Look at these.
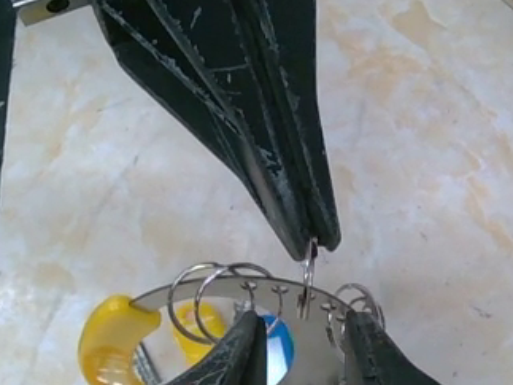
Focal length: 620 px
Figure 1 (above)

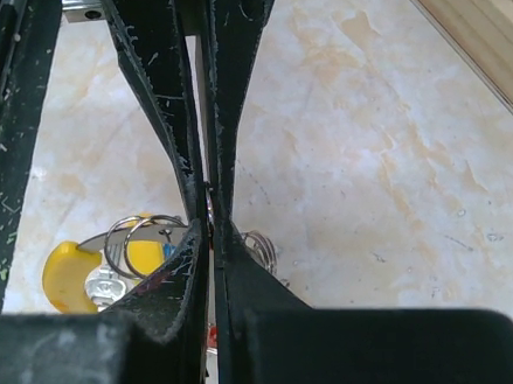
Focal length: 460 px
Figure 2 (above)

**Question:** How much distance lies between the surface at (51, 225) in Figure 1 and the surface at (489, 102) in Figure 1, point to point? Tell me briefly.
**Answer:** Estimated: 9.7 inches.

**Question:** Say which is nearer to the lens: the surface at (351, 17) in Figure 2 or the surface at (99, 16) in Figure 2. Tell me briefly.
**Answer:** Going with the surface at (99, 16) in Figure 2.

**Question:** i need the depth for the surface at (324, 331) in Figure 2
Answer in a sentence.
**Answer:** The surface at (324, 331) in Figure 2 sits about 1.3 inches away.

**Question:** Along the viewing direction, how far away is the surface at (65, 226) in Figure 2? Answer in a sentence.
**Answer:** I'd estimate 11.3 inches.

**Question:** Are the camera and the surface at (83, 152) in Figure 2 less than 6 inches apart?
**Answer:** no

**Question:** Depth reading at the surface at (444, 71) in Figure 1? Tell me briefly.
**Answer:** Looks like 14.3 inches.

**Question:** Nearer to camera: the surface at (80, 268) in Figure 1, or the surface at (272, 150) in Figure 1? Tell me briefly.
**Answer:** Going with the surface at (272, 150) in Figure 1.

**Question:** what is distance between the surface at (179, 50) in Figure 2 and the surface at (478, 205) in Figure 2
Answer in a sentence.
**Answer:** I get 10.5 inches.

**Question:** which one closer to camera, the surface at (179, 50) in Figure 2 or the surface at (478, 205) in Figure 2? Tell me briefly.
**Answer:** the surface at (179, 50) in Figure 2

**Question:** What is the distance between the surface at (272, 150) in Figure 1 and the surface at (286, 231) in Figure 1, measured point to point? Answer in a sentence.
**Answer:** It's about 0.9 inches.

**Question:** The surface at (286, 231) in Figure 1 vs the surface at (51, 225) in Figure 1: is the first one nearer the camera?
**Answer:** yes

